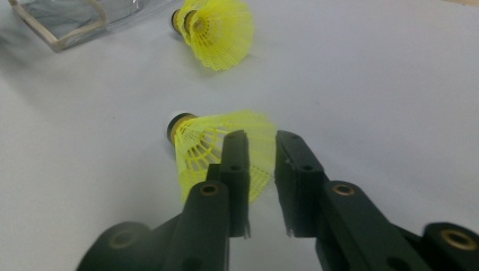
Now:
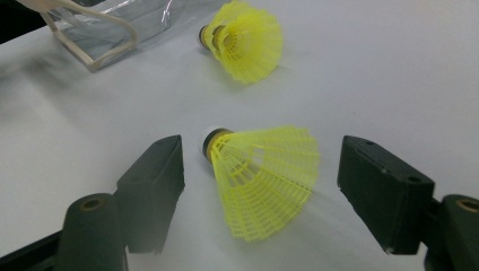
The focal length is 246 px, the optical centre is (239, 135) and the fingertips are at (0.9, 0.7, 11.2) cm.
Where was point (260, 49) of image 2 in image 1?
[231, 36]
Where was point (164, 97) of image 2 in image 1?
[132, 81]
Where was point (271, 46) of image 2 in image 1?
[243, 35]
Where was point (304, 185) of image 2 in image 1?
[264, 170]
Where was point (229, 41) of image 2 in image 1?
[202, 27]
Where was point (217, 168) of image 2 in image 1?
[178, 152]
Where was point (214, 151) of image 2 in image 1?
[177, 135]
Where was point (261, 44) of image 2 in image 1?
[233, 32]
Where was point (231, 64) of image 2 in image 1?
[201, 51]
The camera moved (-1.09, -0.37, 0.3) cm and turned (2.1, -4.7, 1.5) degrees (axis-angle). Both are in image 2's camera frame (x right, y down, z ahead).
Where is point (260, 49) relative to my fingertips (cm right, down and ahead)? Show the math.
In image 1: (231, 36)
Lens distortion: small
Corrected for the turn = (231, 36) rotated by (-2.1, 4.7, -1.5) degrees = (249, 46)
Parallax in x = 249 - 260 = -11 px
Pixels from centre = 249 - 239 = 10 px
Depth = (focal length * move right - pixels from centre * move ahead) / parallax = (246 * (-1.09) - 10 * 0.3) / (-11) = (-268.14 - 3) / (-11) = -271.14 / (-11) = 24.6 cm
Right of the camera = (x - centre x) * depth / focal length = (260 - 239) * 24.6 / 246 = 2.1 cm
Down from the camera = (y - centre y) * depth / focal length = (49 - 135) * 24.6 / 246 = -8.6 cm
From the fingertips = (right, down, depth) - fingertips = (2.1, -8.6, 24.6) - (0.9, 0.7, 11.2) = (1.2, -9.3, 13.4) cm
Between the fingers? no
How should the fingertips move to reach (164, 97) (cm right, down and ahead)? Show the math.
In image 1: (132, 81)
Lens distortion: small
Corrected for the turn = (132, 81) rotated by (-2.1, 4.7, -1.5) degrees = (155, 94)
Parallax in x = 155 - 164 = -9 px, too small to triangulate
Depth: about 24.8 cm
Right of the camera = (x - centre x) * depth / focal length = (164 - 239) * 24.8 / 246 = -7.6 cm
Down from the camera = (y - centre y) * depth / focal length = (97 - 135) * 24.8 / 246 = -3.8 cm
From the fingertips = (right, down, depth) - fingertips = (-7.6, -3.8, 24.8) - (0.9, 0.7, 11.2) = (-8.5, -4.5, 13.6) cm
Between the fingers? no
